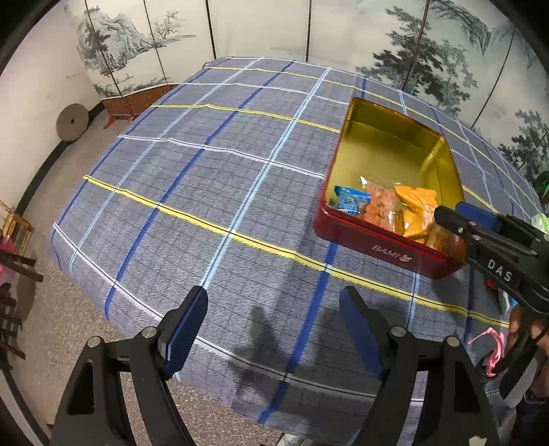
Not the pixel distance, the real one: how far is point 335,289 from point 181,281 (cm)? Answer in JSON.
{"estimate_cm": 14.9}
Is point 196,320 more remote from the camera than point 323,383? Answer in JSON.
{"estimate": false}
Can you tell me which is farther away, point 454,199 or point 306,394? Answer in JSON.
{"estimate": "point 454,199"}
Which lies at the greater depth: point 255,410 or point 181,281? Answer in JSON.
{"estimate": "point 181,281"}
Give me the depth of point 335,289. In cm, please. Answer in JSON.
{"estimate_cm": 18.7}
